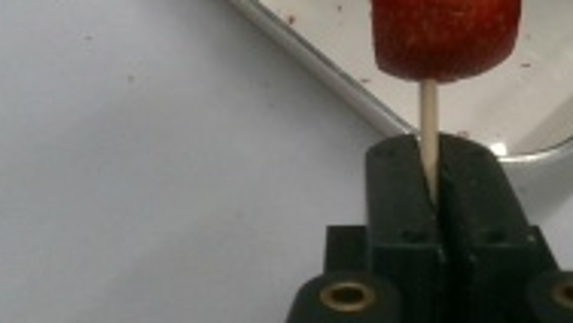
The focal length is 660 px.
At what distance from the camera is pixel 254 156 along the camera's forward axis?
6.25 inches

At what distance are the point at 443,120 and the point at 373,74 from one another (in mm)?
22

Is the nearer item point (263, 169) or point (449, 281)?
point (449, 281)

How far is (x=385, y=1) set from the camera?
8.7 cm

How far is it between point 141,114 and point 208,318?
5.5 cm

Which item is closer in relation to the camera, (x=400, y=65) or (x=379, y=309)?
(x=379, y=309)

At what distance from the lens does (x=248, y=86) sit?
0.170 meters

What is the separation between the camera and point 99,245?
14.7 centimetres

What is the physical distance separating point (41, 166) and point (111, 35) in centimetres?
4.2

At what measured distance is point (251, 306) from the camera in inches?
5.46

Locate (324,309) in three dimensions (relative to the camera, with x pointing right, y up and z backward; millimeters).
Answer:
(4, -15, -69)

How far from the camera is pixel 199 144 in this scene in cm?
16.1

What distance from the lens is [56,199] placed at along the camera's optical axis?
153 millimetres

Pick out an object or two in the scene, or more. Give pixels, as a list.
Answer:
- stick [428,114]

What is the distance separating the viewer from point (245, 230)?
148 millimetres

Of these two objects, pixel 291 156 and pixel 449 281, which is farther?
pixel 291 156

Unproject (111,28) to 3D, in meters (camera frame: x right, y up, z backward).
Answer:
(-0.046, 0.035, -0.181)

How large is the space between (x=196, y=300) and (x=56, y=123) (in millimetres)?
58
